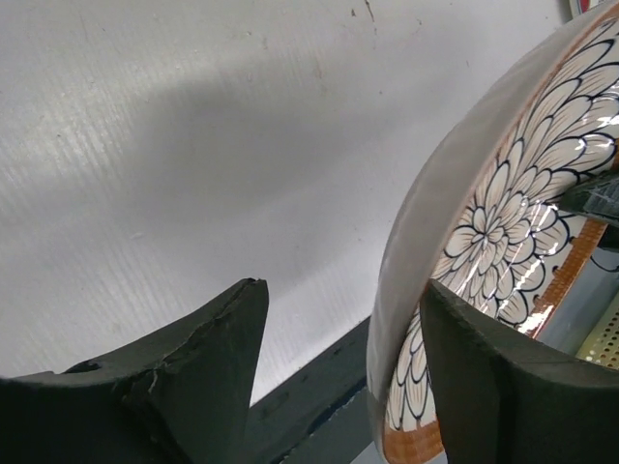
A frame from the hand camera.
Operator: Looking at this photo, what's the depth of point column 437, row 313? Answer in metres. Digits only.
Robot: 0.114
Operator: What is the depth value of point column 19, row 288? Answer in metres. Digits only.
Robot: 0.219
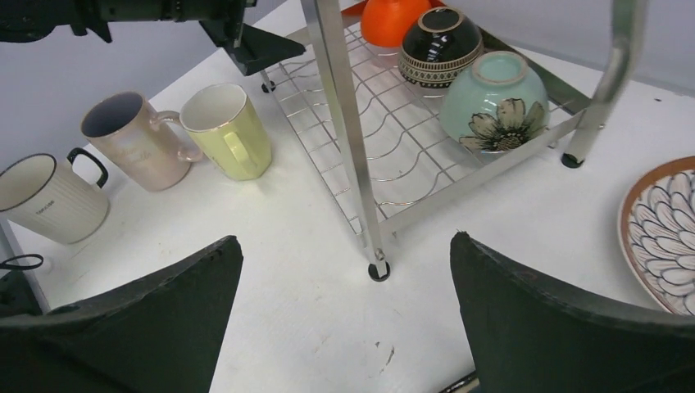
Operator: Looking at this photo, what's the depth of point column 667, row 60? Answer in metres. Digits only.
Robot: 0.426
Operator: What is the depth value of point column 241, row 335? Answer in metres. Digits only.
Robot: 0.370
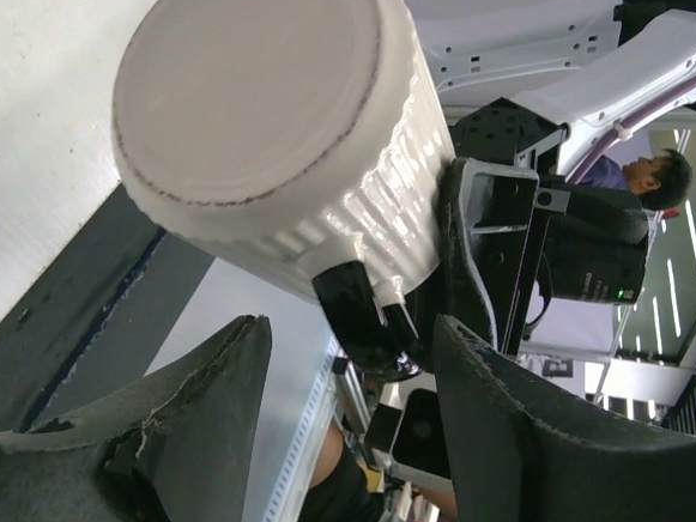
Operator: Looking at this photo, what's the depth of point column 473, row 284? Answer in metres. Digits only.
Robot: 0.193
Operator: What is the depth value of point column 155, row 126? Answer in metres. Digits only.
Robot: 0.136
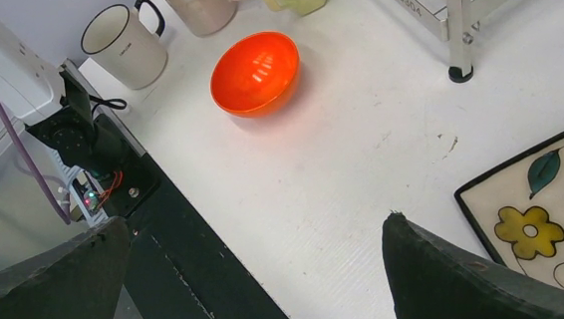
Operator: Looking at this photo, what's the depth of point column 46, row 46? Answer in metres. Digits only.
Robot: 0.752
Operator: What is the depth value of point column 380, row 64? Answer in metres. Digits only.
Robot: 0.497
